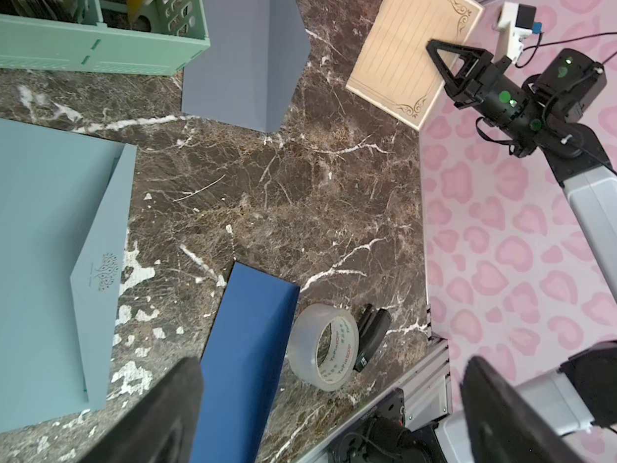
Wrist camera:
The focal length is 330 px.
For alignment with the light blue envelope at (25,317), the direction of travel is left.
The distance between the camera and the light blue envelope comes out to 10.3 in.
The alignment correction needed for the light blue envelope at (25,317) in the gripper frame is 9.5 in to the left and 4.6 in down.
